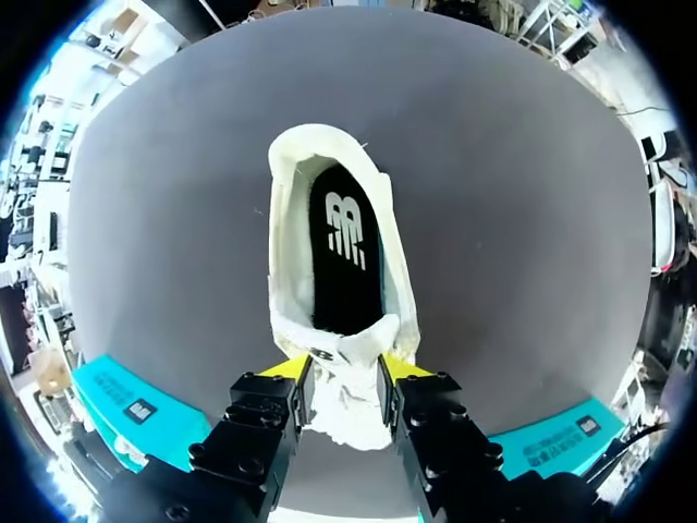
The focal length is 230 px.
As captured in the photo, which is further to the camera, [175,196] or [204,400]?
[204,400]

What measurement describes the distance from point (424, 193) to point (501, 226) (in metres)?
0.093

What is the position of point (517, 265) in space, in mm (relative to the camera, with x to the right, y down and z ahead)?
(188, -2, 202)

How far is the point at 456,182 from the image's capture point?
0.653 feet

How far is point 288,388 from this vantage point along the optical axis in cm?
7.7

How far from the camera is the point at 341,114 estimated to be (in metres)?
0.200

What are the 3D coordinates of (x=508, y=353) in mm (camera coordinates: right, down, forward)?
(195, 104, 213)

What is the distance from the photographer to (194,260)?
23.2 cm

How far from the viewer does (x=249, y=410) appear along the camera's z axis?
0.209 feet

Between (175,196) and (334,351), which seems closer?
(334,351)

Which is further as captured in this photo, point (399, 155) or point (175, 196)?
point (175, 196)

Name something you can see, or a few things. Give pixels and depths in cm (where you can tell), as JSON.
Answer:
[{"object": "black insole", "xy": [347, 245], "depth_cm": 17.2}, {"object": "white tongue", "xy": [349, 397]}]

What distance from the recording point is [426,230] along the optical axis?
20.7 cm

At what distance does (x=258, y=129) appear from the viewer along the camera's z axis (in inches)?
8.19

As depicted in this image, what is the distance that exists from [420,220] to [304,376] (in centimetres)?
17.3

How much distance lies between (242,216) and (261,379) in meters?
0.187

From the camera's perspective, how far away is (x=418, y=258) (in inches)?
8.31

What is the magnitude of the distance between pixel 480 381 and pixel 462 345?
6.6 centimetres
